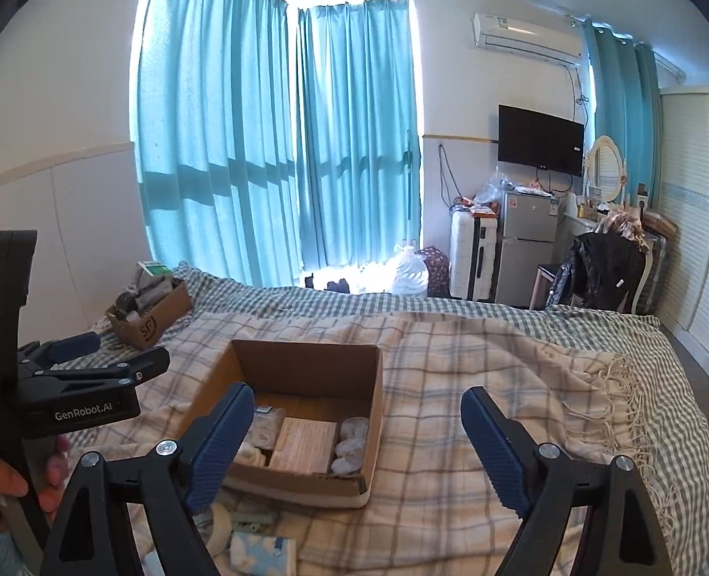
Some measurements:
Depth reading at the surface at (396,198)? Around 2.32 m
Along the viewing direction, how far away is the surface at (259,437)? Around 0.34 m
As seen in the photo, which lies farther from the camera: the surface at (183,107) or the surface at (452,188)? The surface at (452,188)
